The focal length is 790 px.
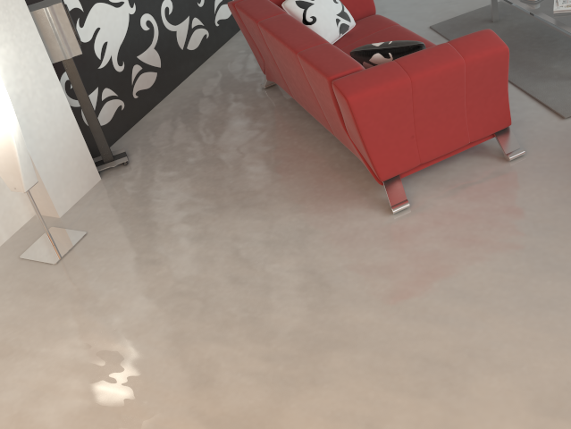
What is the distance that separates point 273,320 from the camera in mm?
3611

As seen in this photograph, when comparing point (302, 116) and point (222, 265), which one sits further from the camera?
point (302, 116)

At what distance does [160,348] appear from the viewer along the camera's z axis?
364 centimetres

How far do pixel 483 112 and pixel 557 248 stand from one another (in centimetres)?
89

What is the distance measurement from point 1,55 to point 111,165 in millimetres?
1049

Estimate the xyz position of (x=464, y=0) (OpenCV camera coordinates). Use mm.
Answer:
(1381, -1653, 6004)

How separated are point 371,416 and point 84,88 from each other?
2788 mm

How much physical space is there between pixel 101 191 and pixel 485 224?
2367mm

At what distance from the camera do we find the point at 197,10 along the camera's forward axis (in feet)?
19.7

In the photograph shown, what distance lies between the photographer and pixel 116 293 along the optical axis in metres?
4.04

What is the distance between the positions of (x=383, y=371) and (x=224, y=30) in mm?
3868

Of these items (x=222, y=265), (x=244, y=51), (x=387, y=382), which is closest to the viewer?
(x=387, y=382)

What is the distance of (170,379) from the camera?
11.4 ft

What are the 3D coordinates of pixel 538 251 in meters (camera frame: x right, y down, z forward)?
(1.15, 0.17, 3.57)

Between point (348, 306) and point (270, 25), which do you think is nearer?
point (348, 306)

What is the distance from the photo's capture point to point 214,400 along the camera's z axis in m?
3.31

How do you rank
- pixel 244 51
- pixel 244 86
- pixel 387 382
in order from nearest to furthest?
pixel 387 382 < pixel 244 86 < pixel 244 51

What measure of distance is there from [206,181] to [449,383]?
2133 mm

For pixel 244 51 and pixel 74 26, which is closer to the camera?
pixel 74 26

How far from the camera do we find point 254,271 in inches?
155

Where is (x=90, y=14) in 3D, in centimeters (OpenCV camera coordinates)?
(-124, -128, 505)

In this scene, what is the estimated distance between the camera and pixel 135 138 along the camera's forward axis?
5.36m

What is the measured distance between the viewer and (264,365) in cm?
340
